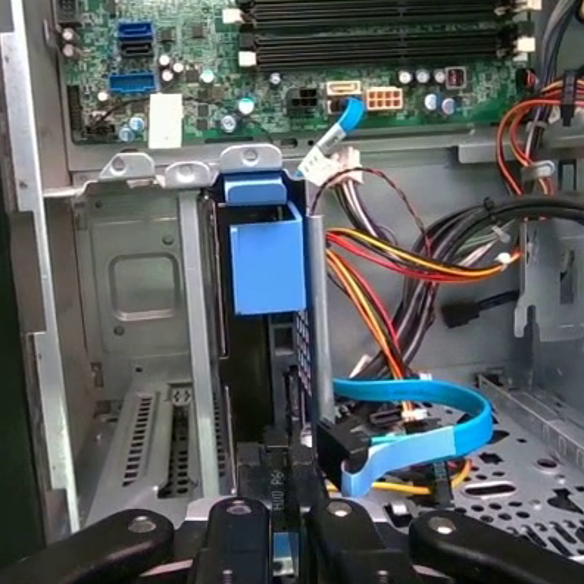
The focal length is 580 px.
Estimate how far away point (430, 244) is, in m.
0.28
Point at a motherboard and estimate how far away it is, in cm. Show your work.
Position in the image: (230, 11)
Endpoints: (56, 15), (528, 15)
Span in pixels = 528 - 56 = 472 px
Real span ≈ 23.8 cm
Distance from the camera = focal length * real span / span in pixels = 580 * 23.8 / 472 = 29.2 cm
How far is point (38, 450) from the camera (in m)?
0.15
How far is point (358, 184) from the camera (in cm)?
30.3
